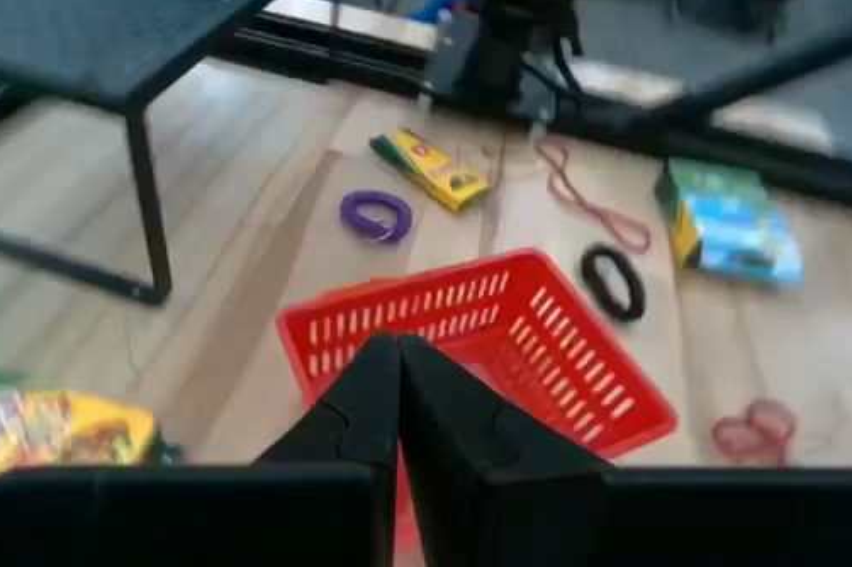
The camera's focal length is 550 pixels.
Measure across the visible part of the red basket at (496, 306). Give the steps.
Actual size ≈ 15.8 cm
Edge pixels: (301, 305), (637, 366)
Apparent size = √((637 − 301)² + (366 − 305)²) = 341 px
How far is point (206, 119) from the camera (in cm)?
46.8
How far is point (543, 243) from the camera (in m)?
0.400
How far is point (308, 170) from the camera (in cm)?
43.2
